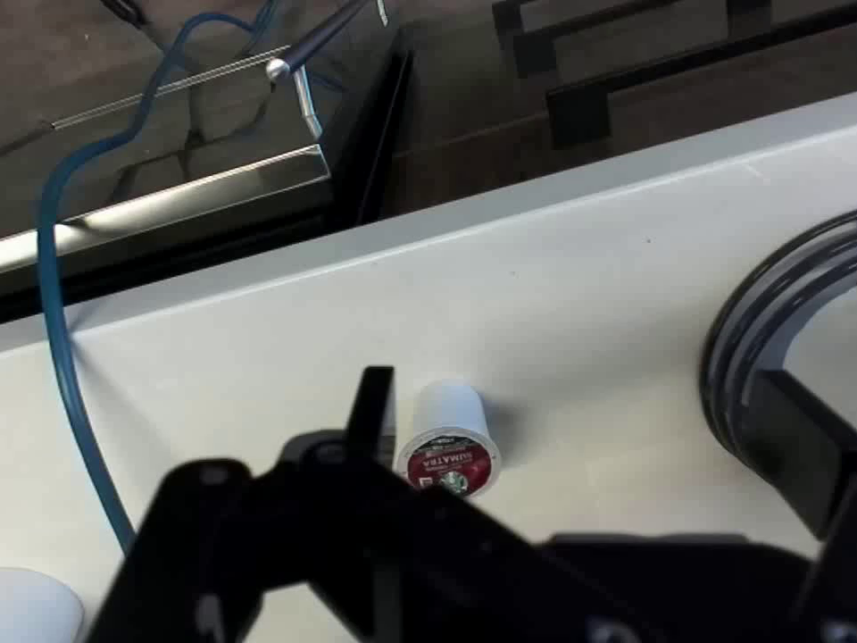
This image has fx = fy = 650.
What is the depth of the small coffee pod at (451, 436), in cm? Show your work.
Physical span ≈ 3.9 cm
Edges: (414, 429), (498, 447)
Apparent span = √((498 - 414)² + (447 - 429)²) = 86 px
Depth = focal length · physical span / apparent span = 650 · 3.9 / 86 = 29.5 cm
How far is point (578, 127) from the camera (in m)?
0.39
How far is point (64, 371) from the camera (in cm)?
30.1
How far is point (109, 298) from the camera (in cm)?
33.0
